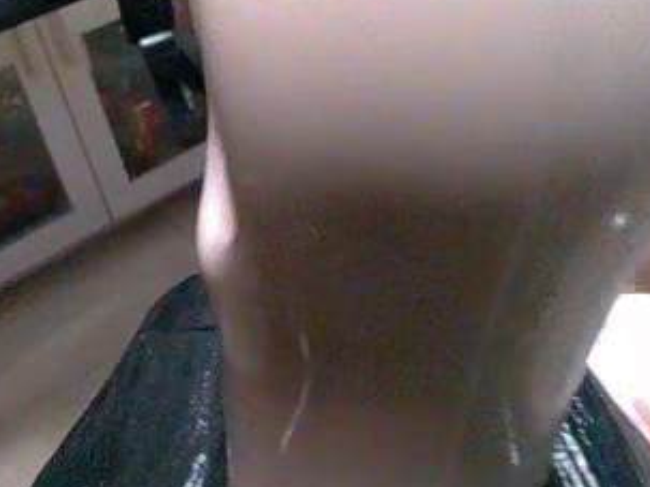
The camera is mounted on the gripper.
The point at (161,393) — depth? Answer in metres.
0.066m
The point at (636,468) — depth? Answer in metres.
0.065m
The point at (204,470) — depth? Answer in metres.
0.060m
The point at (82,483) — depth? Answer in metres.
0.061m
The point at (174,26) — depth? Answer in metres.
0.687m
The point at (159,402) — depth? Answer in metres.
0.065m
